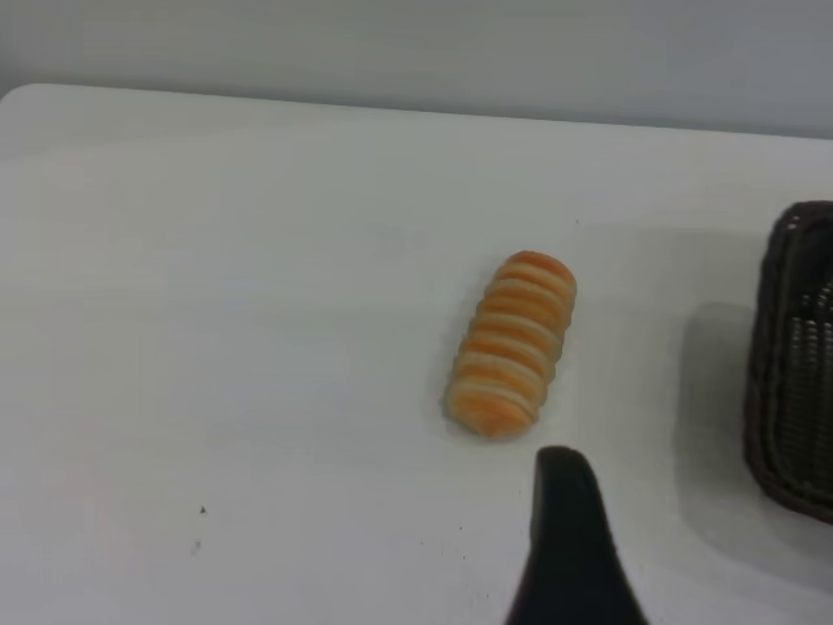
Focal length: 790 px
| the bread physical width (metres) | 0.062 |
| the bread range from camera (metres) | 0.515 |
